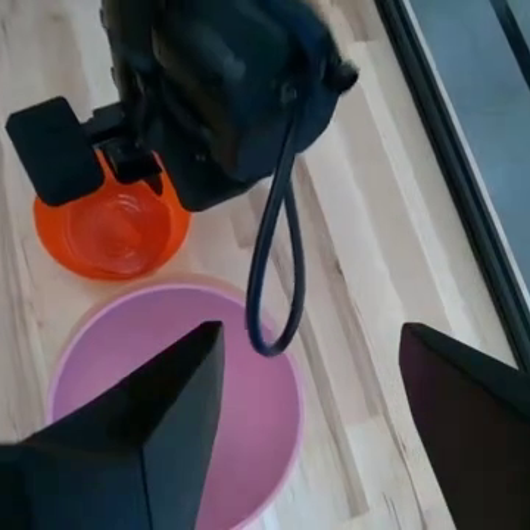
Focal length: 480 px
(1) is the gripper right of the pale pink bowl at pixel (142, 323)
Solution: yes
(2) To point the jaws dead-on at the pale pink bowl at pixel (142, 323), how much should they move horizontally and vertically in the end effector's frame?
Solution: left by 0.098 m, down by 0.095 m
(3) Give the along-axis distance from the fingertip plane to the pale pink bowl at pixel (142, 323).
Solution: roughly 0.196 m
